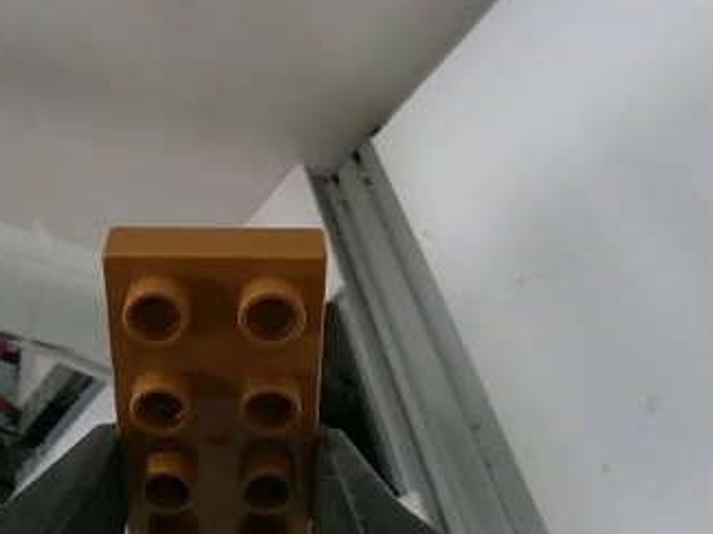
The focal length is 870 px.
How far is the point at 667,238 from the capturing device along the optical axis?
500 millimetres

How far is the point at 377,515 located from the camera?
0.099m

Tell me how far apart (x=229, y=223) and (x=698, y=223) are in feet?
1.615

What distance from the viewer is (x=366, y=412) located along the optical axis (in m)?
0.607

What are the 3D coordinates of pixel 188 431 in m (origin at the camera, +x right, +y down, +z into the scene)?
(-0.026, 0.026, 0.130)

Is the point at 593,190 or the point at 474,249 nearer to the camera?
the point at 593,190

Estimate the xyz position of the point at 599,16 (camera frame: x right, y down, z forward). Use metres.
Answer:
(0.164, -0.171, 0.629)

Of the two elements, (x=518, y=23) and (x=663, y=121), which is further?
(x=518, y=23)

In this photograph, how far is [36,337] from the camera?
501 mm

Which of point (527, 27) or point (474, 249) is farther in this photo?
point (527, 27)

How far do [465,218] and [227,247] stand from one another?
0.527 metres

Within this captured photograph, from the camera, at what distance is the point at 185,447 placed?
0.432 feet

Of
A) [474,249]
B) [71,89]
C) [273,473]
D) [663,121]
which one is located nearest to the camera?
[273,473]

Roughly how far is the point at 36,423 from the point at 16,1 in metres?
0.607

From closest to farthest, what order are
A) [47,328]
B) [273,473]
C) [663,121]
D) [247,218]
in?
[273,473] → [47,328] → [663,121] → [247,218]

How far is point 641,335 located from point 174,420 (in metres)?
0.398

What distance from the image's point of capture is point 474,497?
0.518m

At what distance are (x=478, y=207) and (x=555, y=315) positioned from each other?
12.7cm

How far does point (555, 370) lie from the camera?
0.514 metres

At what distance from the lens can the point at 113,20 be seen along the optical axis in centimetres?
71.7

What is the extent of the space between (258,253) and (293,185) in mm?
722

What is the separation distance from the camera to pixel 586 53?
62.1cm

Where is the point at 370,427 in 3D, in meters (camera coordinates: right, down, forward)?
(0.009, 0.111, 0.596)
